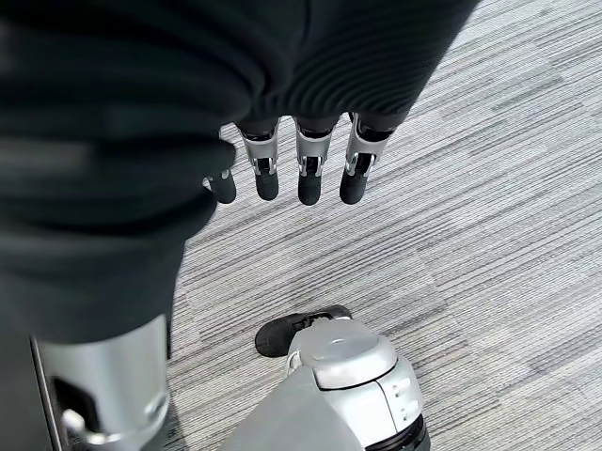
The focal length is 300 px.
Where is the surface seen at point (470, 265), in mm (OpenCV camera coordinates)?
(323, 44, 518)

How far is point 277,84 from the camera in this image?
0.076 metres

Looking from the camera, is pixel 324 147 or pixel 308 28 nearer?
pixel 308 28

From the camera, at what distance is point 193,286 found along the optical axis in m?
0.568

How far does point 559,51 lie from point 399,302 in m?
0.575

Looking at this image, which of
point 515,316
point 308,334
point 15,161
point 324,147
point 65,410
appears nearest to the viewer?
point 15,161

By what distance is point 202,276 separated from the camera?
0.568 meters

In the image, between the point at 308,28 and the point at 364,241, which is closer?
the point at 308,28

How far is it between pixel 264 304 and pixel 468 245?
0.380 metres

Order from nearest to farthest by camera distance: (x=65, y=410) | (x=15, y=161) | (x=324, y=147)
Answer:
1. (x=15, y=161)
2. (x=65, y=410)
3. (x=324, y=147)

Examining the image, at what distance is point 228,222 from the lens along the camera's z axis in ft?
1.899

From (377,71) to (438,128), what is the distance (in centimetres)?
57.7

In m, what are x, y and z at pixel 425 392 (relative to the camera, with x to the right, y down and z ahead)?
(0.234, 0.255, 0.497)

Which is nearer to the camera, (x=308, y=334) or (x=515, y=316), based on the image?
(x=308, y=334)

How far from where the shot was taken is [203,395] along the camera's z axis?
1.756ft

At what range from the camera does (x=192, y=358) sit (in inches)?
21.57

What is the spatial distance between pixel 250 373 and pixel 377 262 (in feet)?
0.996

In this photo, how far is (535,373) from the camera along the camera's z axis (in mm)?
483

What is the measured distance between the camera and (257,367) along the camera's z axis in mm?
530

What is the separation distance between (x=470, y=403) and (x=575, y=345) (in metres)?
0.197

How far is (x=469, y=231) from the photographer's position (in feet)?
1.724

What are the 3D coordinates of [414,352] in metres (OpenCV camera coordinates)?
(0.219, 0.192, 0.505)

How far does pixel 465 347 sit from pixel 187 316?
1.623ft
